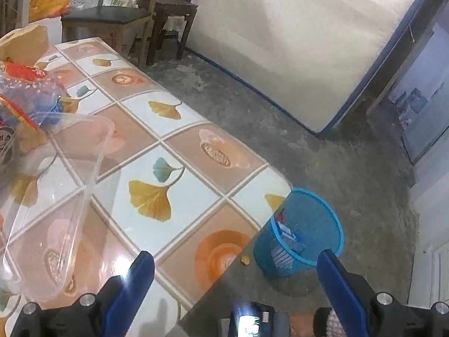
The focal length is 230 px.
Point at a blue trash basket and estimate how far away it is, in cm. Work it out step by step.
Location: (305, 228)
Endpoints: (274, 275), (329, 205)
Size in pixels = √((329 - 274)² + (275 - 205)²) = 89 px
Physical size ≈ 27.8 cm
Depth = focal length · physical size / size in pixels = 230 · 27.8 / 89 = 71.8 cm
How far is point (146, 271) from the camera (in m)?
0.099
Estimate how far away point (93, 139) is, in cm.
21.1
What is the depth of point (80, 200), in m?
0.169
